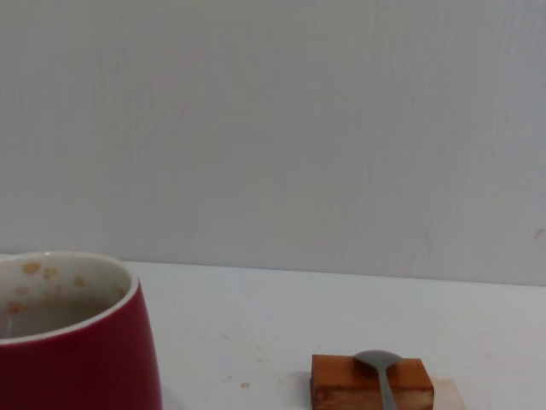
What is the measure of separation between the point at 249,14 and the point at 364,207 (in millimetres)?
173

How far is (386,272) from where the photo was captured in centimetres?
44.1

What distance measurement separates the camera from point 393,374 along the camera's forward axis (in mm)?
275

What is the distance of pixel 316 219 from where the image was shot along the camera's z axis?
430 mm

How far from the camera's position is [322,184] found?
420 millimetres

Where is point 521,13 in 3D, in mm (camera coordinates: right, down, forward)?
(172, -137, 369)

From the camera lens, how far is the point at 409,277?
441 mm

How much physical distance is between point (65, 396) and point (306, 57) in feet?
0.96

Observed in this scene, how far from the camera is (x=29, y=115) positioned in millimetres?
416

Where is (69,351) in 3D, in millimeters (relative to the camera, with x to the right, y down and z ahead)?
(-67, 46, 167)

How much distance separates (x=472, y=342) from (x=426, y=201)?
4.70 inches

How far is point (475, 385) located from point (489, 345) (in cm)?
5.1

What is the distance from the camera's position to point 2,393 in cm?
15.9

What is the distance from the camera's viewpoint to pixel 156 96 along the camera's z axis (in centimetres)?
40.5

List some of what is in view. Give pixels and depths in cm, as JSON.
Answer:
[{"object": "spoon bowl", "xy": [375, 363], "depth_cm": 28.1}]
